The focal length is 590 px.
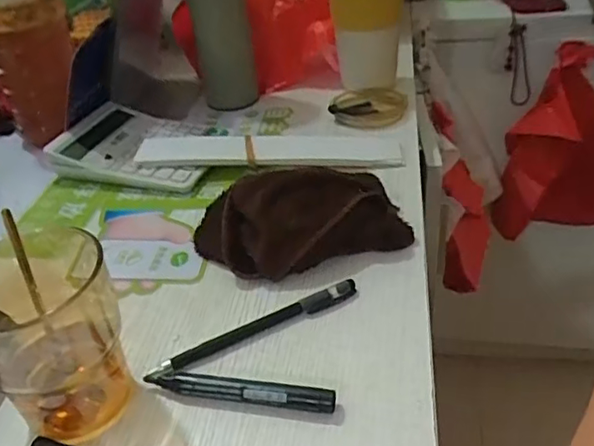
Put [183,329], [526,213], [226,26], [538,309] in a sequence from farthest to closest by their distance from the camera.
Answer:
[538,309]
[526,213]
[226,26]
[183,329]

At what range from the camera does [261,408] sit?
0.35m

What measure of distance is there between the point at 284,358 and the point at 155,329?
0.10 metres

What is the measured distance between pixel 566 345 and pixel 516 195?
48.1 cm

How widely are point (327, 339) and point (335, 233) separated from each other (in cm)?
8.5

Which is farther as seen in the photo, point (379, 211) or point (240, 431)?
point (379, 211)

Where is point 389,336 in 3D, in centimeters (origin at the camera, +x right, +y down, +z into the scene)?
(6.2, 7.6, 39.5)

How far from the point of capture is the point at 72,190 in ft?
1.89

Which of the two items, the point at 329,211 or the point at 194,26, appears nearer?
the point at 329,211

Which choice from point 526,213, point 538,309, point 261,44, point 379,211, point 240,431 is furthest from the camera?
point 538,309

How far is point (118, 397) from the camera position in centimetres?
36.0

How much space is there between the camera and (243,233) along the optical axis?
0.44m

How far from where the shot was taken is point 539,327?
1283 millimetres

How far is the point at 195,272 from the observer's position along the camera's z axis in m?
0.46

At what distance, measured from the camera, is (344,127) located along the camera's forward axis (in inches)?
24.57

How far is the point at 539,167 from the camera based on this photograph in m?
0.99

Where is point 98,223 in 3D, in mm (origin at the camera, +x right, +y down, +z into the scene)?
(-178, 0, 526)

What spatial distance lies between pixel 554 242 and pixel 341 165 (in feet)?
2.36

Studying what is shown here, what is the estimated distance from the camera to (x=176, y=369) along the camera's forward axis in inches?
14.67

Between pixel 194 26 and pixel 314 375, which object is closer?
pixel 314 375

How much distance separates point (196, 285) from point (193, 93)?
1.308ft

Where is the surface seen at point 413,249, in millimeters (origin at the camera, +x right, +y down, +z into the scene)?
(91, 20, 456)

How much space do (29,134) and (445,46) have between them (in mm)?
653
